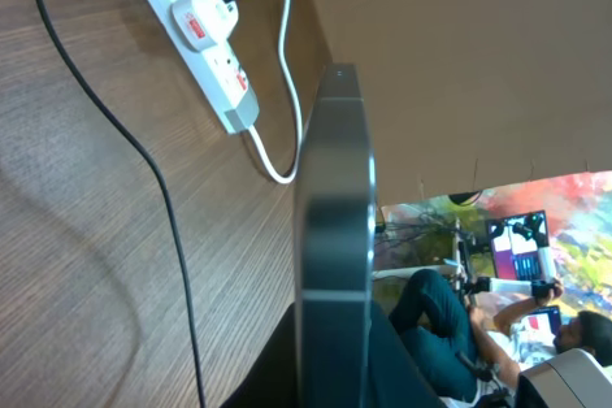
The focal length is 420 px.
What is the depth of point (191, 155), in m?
0.410
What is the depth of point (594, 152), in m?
0.838
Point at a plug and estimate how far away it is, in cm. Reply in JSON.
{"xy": [204, 13], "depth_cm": 37.1}
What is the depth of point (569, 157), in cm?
85.3
